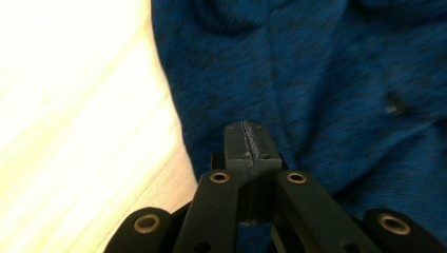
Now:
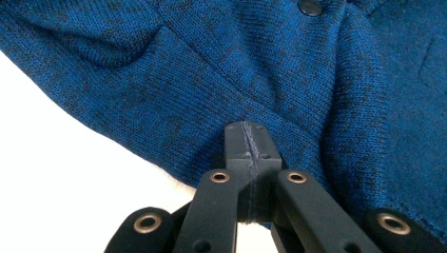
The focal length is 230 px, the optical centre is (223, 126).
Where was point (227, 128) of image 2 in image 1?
moved
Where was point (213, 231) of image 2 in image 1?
on the gripper
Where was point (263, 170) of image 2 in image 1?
moved
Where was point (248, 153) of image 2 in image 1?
moved
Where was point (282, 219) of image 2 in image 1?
on the gripper
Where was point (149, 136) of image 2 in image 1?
moved
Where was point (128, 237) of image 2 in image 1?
on the gripper
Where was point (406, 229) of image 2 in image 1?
on the gripper
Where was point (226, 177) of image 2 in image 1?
on the gripper
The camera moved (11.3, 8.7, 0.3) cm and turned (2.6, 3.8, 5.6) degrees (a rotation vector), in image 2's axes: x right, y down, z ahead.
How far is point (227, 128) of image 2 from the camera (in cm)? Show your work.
Match in image 1: it moved, so can't triangulate
Depth by eye ≈ 9.4 cm
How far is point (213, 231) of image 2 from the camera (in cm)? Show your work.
Match in image 1: it moves with the camera, so can't triangulate
Depth by eye ≈ 5.2 cm
